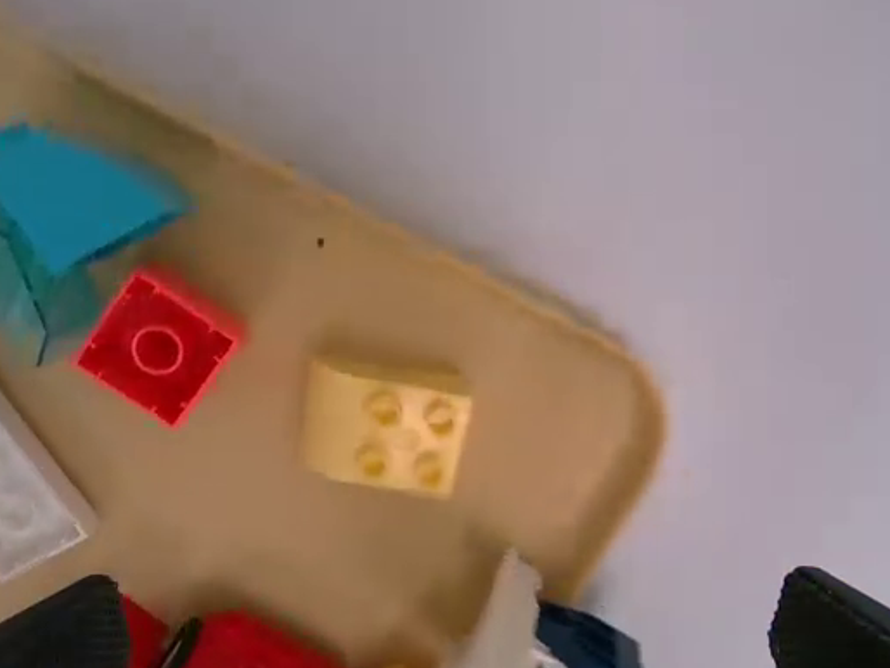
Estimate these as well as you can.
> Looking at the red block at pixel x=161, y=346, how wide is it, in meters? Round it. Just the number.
0.03
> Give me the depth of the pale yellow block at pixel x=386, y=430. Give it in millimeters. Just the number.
198
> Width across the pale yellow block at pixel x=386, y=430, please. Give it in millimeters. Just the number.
47
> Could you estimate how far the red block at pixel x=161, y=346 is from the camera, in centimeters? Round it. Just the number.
18
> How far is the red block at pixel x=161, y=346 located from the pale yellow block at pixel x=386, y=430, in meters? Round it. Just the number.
0.07
